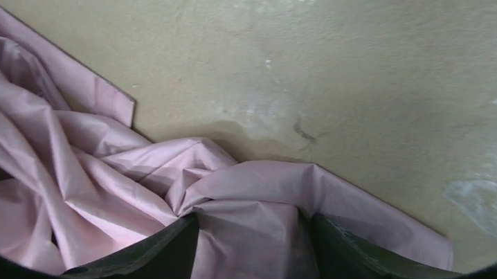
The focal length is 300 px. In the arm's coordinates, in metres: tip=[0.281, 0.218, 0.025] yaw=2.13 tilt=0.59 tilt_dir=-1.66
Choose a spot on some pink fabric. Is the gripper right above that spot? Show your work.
Pink fabric: pixel (64, 174)
Going straight down, the gripper lands at: (253, 216)
Offset right in the picture ≈ -0.108 m
Offset up in the picture ≈ 0.008 m
Picture right, in the arm's axes = (cos(yaw), sin(yaw)) = (cos(2.13), sin(2.13)) = (-0.531, 0.848)
Picture up, in the arm's axes = (-sin(yaw), cos(yaw)) = (-0.848, -0.531)
Move = offset right * picture right + offset up * picture up = -0.108 * (-0.531, 0.848) + 0.008 * (-0.848, -0.531) = (0.051, -0.096) m
Target = tip + move = (0.281, 0.218) + (0.051, -0.096) = (0.332, 0.122) m
Length of the move = sqrt(0.051^2 + (-0.096)^2) = 0.109 m
Lined up (within 0.02 m)? 0.109 >= 0.02, so no
